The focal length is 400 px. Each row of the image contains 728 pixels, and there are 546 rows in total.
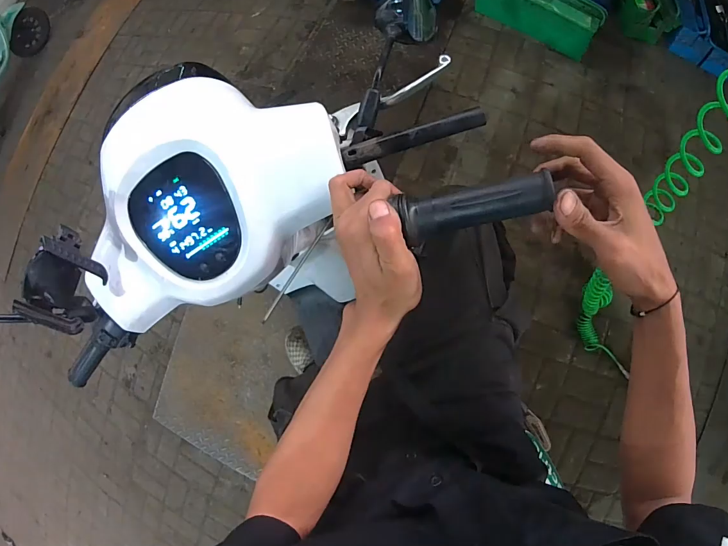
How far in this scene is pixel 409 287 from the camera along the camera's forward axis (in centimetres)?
32.5

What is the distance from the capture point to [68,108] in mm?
1845

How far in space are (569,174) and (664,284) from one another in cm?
12.6

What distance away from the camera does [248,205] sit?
368 millimetres

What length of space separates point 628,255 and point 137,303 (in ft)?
1.57

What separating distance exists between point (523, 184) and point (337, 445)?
0.966 feet

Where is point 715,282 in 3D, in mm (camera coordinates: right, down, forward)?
(1343, 63, 1075)

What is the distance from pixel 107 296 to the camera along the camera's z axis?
393 millimetres

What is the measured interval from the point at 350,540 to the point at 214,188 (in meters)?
0.37

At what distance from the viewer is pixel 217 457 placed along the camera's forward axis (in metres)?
1.38

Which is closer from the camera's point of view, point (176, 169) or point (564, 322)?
point (176, 169)

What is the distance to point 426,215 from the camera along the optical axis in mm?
308

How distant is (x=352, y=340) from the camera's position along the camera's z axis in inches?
14.02

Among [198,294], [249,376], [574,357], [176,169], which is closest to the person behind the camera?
[176,169]

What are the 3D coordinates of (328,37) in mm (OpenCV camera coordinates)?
(-166, -1057, 1559)

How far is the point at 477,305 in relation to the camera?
1.709 ft

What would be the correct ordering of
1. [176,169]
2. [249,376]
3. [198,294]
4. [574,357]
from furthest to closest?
1. [249,376]
2. [574,357]
3. [198,294]
4. [176,169]

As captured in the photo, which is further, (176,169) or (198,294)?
(198,294)

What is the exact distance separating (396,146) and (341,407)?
0.26m

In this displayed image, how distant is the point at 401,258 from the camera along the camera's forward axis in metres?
0.31

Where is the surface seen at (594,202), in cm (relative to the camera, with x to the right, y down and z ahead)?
(20.6, -6.1, 30.9)

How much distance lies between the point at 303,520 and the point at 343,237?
29.3 cm
